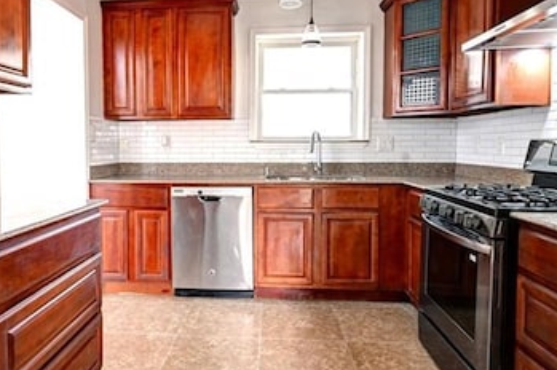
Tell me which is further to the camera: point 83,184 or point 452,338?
point 83,184

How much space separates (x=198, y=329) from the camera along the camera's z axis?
277 cm

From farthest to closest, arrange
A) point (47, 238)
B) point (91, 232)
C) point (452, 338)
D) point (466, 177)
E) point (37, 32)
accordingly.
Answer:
point (466, 177) → point (37, 32) → point (452, 338) → point (91, 232) → point (47, 238)

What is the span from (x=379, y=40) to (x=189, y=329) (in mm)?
2849

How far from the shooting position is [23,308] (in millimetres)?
1372

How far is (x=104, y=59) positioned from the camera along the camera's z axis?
3371 millimetres

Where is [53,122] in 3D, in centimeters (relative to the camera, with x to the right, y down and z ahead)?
(-169, -47, 295)

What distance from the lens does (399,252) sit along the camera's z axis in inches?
131

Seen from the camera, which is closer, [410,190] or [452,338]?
[452,338]

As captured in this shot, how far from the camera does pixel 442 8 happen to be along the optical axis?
3.13 metres

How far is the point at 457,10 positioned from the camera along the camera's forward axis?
119 inches

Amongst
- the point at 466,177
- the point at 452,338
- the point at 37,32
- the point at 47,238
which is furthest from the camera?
the point at 466,177

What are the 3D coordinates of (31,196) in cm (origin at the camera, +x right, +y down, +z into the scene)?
(-131, 6, 210)

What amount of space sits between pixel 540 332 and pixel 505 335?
0.68 feet

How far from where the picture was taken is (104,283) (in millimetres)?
3308

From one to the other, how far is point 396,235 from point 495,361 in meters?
1.43

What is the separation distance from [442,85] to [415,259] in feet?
4.22

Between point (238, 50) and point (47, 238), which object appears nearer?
point (47, 238)

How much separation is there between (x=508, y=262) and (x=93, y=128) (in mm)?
2960

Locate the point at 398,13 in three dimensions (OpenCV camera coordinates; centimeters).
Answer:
(94, -139, 340)

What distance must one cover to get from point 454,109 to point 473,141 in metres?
0.55

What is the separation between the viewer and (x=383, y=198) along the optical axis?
3.30m

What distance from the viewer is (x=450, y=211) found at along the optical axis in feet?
7.41
